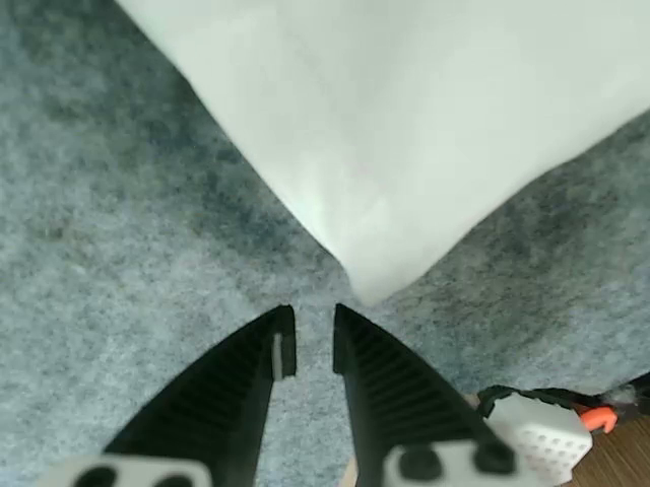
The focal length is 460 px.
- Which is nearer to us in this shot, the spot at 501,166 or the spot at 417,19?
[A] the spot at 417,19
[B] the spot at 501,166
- [A]
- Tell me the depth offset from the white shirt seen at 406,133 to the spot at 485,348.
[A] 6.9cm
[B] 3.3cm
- [A]
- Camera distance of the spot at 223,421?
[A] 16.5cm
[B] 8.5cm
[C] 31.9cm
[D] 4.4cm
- [B]
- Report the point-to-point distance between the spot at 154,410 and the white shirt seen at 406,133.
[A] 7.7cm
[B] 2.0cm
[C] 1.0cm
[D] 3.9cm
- [A]
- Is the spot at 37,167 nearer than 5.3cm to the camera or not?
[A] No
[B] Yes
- [A]
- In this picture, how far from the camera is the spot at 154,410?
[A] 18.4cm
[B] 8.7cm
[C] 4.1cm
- [B]
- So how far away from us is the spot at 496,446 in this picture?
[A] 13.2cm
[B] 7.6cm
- [B]
